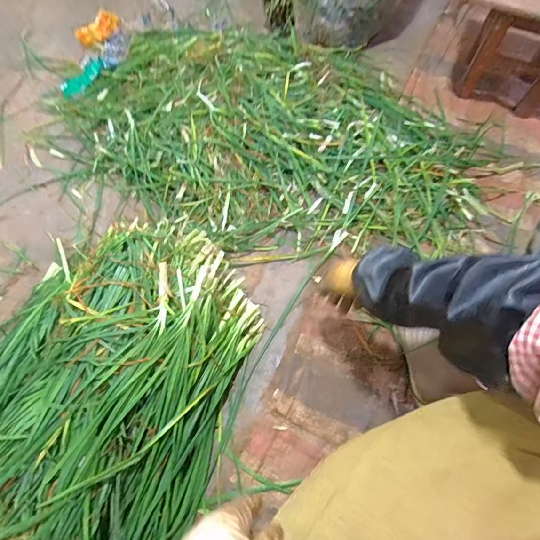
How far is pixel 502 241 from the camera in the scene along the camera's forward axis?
83.5 cm

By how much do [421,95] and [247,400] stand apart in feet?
3.15

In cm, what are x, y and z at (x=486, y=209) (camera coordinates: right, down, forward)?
(51.4, -14.5, 86.2)

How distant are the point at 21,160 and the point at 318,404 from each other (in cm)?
99.0

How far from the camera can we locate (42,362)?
2.088ft

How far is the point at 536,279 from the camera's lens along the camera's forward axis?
0.30 metres

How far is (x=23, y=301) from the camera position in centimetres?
81.7

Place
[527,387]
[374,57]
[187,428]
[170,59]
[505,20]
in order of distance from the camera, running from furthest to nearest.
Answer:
[374,57]
[170,59]
[505,20]
[187,428]
[527,387]

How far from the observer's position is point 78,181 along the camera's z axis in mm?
959

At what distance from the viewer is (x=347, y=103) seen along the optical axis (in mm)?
976

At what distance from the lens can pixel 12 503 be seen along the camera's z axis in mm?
527

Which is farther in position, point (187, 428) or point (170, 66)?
point (170, 66)

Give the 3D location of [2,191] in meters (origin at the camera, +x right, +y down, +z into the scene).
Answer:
(-0.698, -0.205, 0.944)

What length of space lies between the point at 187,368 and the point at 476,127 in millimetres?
988

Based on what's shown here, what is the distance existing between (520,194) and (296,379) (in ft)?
2.37

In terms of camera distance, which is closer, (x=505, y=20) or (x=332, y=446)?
(x=332, y=446)

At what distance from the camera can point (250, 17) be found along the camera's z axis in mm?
1323

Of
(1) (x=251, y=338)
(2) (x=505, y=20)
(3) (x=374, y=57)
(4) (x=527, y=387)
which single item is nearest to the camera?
(4) (x=527, y=387)

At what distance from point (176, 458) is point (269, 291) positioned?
36.7 cm

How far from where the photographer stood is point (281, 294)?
2.615 ft

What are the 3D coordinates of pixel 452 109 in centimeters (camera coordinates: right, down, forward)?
(50.3, -44.3, 100.0)

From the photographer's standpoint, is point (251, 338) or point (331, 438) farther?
point (251, 338)

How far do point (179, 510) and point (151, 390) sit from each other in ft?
0.65
